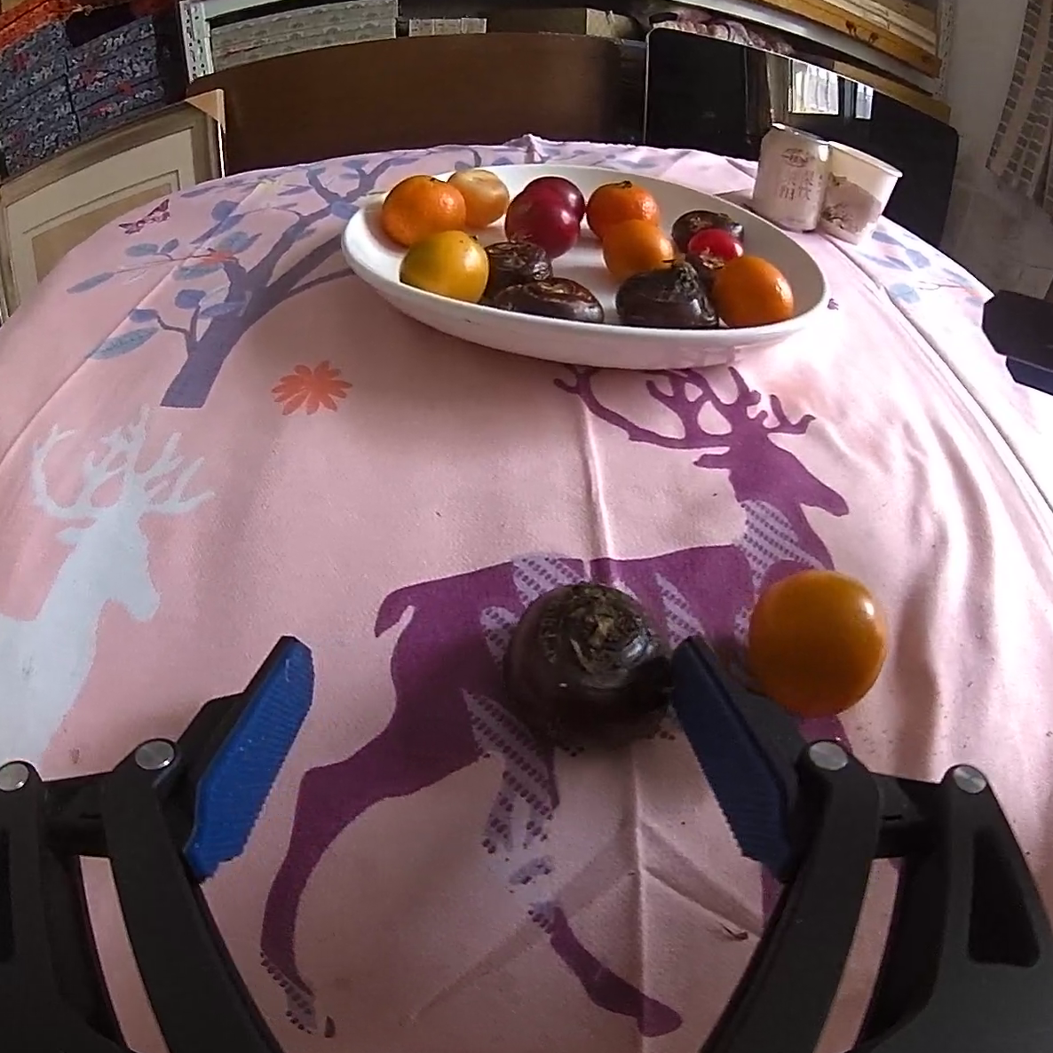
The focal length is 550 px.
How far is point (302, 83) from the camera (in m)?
0.804
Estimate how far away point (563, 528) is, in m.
0.166
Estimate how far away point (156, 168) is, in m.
0.801
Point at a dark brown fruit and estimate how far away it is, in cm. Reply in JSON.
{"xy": [588, 662], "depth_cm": 11.0}
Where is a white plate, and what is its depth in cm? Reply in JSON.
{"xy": [597, 345], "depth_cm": 17.9}
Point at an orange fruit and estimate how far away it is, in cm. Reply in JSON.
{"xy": [815, 626], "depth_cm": 10.9}
